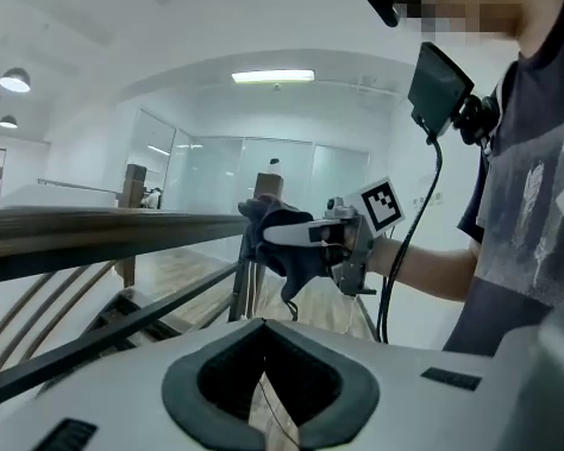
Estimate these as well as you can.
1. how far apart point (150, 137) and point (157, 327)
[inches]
Roughly 116.1 inches.
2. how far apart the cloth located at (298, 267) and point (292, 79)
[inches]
Roughly 107.7 inches.
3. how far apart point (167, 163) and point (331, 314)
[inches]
Roughly 144.8 inches.
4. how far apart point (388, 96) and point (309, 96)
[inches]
Roughly 52.1 inches.
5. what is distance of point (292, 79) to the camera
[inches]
Roughly 81.5 inches from the viewpoint.
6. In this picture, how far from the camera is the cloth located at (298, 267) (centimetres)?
Roughly 24.0 centimetres from the viewpoint.
